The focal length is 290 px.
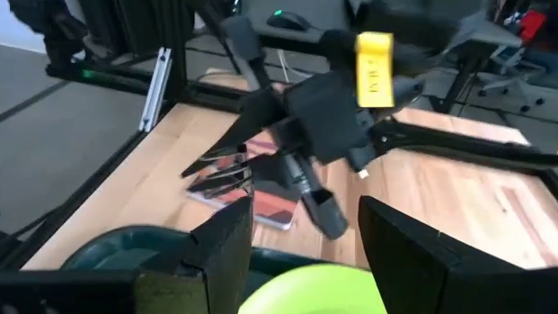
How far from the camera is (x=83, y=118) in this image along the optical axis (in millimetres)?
1740

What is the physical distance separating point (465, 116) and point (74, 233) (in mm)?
3096

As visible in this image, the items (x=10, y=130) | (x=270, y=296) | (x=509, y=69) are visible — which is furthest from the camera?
(x=509, y=69)

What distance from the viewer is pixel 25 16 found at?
51.8cm

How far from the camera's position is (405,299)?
7.4 cm

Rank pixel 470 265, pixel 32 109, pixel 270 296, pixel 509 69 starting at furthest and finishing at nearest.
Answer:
pixel 509 69, pixel 32 109, pixel 270 296, pixel 470 265

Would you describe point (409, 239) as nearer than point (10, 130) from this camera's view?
Yes

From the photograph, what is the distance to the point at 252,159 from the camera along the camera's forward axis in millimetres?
232

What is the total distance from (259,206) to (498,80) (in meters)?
3.76

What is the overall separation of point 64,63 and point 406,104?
26.22 inches

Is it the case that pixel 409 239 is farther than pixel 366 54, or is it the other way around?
pixel 366 54

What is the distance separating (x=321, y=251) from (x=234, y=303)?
309 mm

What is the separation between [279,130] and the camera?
8.90 inches

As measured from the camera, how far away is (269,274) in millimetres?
335

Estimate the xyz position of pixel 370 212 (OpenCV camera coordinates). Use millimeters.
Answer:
(30, 18, 94)

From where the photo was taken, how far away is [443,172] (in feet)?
1.74

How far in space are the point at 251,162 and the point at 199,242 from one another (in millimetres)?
165

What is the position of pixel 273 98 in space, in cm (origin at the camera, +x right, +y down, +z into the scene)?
(-0.4, -4.4, 21.9)

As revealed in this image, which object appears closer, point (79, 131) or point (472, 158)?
point (472, 158)

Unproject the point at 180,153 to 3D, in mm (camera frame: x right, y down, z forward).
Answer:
(-162, -6, 478)

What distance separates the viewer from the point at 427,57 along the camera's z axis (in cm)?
18.1

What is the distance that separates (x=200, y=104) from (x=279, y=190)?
273 millimetres

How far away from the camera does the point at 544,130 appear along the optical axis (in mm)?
2677
